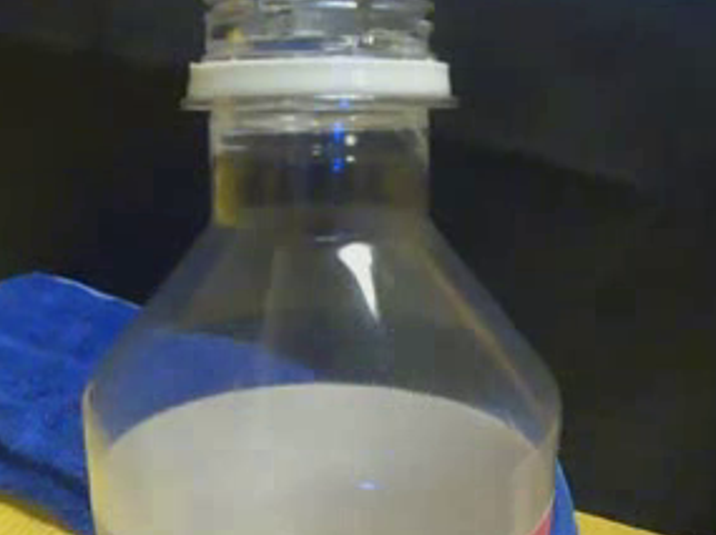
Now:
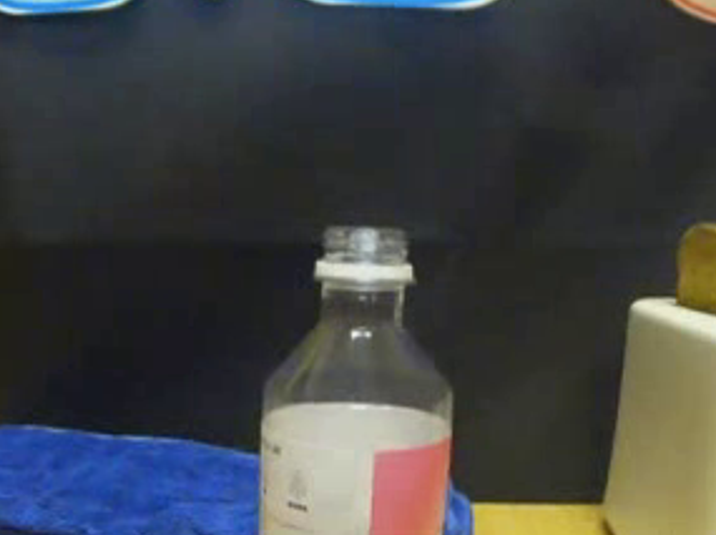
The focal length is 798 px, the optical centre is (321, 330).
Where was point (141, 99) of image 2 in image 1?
out of view
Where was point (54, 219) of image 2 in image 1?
[162, 44]
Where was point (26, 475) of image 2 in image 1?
[42, 360]
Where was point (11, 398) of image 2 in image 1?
[51, 253]
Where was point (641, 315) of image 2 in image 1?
out of view
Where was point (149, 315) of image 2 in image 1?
hidden
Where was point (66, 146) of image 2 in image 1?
out of view
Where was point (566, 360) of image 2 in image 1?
out of view
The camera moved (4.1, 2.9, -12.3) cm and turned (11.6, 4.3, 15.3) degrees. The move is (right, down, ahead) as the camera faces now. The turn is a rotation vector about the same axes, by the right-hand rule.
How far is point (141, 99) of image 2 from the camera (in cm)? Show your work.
Match in image 1: out of view, so can't triangulate
Estimated depth ≈ 50.4 cm
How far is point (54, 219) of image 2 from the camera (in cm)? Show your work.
Match in image 1: (162, 44)
Lens distortion: too large to triangulate
Estimated depth ≈ 51.9 cm
